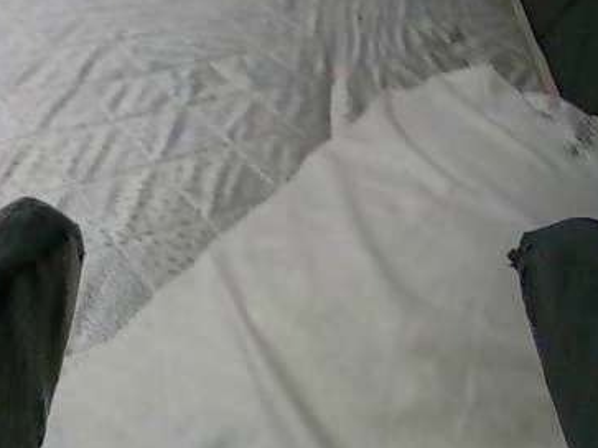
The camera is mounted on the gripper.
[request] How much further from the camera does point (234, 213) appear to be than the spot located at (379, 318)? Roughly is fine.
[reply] ~296 millimeters
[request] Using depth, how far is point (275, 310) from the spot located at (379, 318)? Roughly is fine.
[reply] ~61 millimeters
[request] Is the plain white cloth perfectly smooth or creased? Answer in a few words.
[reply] Creased, with some long folds
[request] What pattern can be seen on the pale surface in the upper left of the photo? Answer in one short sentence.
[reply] It has a quilted-looking pattern of crossing diagonal lines.
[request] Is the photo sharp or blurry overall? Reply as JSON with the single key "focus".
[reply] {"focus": "blurry"}
